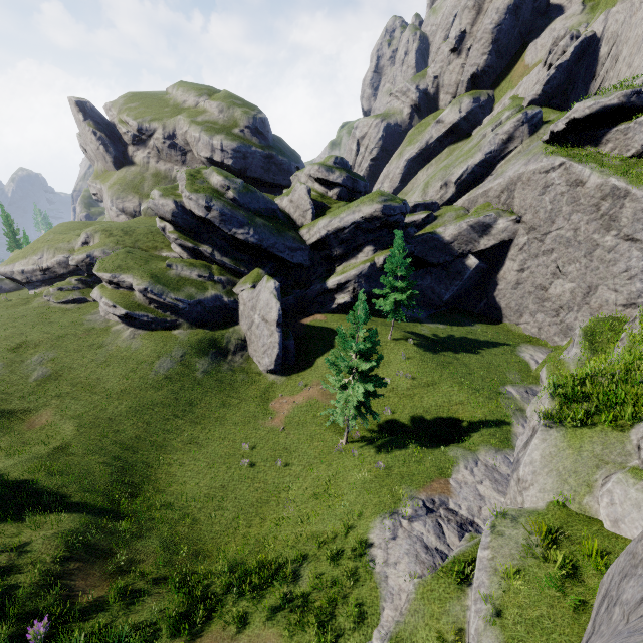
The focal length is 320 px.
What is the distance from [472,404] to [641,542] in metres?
19.2

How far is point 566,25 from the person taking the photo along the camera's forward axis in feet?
184

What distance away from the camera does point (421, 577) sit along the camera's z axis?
11.9m

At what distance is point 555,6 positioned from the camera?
203 feet

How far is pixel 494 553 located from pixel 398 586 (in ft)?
12.8

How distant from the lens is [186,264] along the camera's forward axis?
35.5 meters

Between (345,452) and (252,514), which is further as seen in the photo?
(345,452)

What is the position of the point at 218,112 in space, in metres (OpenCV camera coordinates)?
(-18.14, -36.89, 56.62)

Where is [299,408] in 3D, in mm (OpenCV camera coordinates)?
(-1810, 7282, 26938)

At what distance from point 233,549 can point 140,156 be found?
64218 mm

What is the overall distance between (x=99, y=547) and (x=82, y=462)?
7.00m

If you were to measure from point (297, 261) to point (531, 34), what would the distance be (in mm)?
69419

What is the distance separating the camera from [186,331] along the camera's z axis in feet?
108

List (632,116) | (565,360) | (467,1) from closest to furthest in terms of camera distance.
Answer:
1. (565,360)
2. (632,116)
3. (467,1)

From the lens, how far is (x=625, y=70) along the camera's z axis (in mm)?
44031

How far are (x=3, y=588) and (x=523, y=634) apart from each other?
18.6 m

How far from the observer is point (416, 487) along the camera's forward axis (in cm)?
1641

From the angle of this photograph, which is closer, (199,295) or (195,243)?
(199,295)

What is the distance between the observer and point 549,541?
943 cm

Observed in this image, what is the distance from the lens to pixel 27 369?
26656mm

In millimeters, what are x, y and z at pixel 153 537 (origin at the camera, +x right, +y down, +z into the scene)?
(-8849, 11332, 16906)

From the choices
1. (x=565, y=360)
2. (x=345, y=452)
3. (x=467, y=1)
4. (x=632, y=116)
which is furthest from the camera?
(x=467, y=1)

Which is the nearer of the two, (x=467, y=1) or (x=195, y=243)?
(x=195, y=243)
